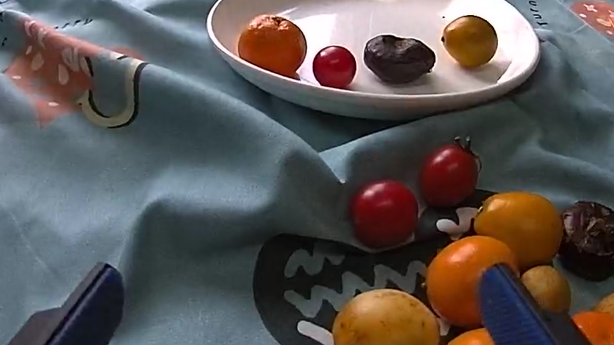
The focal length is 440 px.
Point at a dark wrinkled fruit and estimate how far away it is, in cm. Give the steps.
Pixel: (392, 59)
Edges: (364, 55), (433, 66)
Apparent span = √((433 − 364)² + (66 − 55)²) = 70 px
True span ≈ 4.7 cm
Distance from the camera = focal length × true span ÷ apparent span = 440 × 4.7 ÷ 70 = 29.5 cm
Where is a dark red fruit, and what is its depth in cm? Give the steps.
Pixel: (384, 207)
Edges: (350, 214), (417, 214)
Apparent span = 417 − 350 = 67 px
True span ≈ 3.1 cm
Distance from the camera = focal length × true span ÷ apparent span = 440 × 3.1 ÷ 67 = 20.4 cm
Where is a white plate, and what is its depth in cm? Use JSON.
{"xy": [353, 3], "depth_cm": 40.4}
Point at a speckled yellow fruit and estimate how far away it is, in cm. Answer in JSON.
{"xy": [384, 334], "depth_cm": 13.5}
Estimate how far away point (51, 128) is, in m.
0.251
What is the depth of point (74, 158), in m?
0.237
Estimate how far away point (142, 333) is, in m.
0.163
